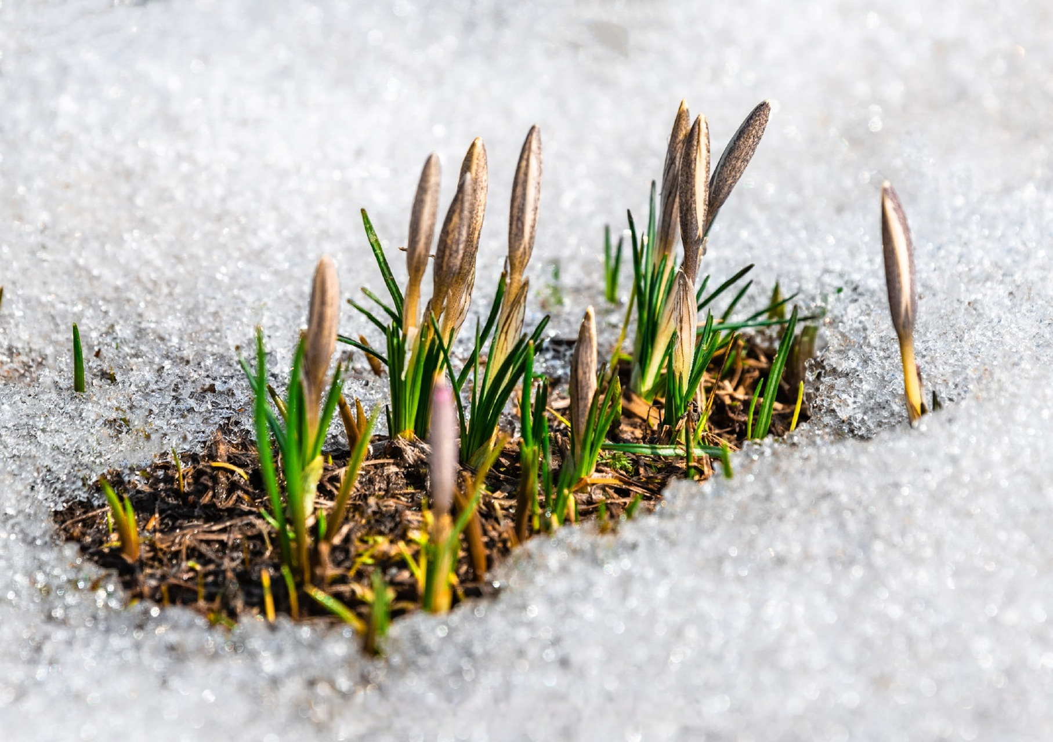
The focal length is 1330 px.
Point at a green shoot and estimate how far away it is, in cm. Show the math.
Location: (304, 437)
Edge pixels: (292, 592), (320, 260)
Apparent size = √((320 − 292)² + (592 − 260)²) = 333 px
Real size ≈ 6.7 cm
Distance from the camera = focal length × real size ÷ apparent size = 1330 × 6.7 ÷ 333 = 26.8 cm
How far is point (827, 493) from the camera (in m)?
0.274
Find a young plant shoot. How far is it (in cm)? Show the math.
Location: (507, 319)
Edge pixels: (473, 468), (536, 126)
Apparent size = √((536 − 473)² + (468 − 126)²) = 348 px
Real size ≈ 7.7 cm
Distance from the camera = focal length × real size ÷ apparent size = 1330 × 7.7 ÷ 348 = 29.4 cm
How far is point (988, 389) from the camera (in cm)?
29.8
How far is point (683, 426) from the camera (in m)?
0.317
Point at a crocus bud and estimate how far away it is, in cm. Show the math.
Location: (900, 291)
Edge pixels: (886, 181), (915, 421)
Apparent size = √((915 − 886)² + (421 − 181)²) = 242 px
Real size ≈ 5.1 cm
Distance from the camera = focal length × real size ÷ apparent size = 1330 × 5.1 ÷ 242 = 28.0 cm
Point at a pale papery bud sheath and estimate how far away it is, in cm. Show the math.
Location: (442, 448)
Edge pixels: (442, 515), (444, 380)
Apparent size = √((444 − 442)² + (515 − 380)²) = 135 px
Real size ≈ 2.5 cm
Distance from the camera = focal length × real size ÷ apparent size = 1330 × 2.5 ÷ 135 = 24.6 cm
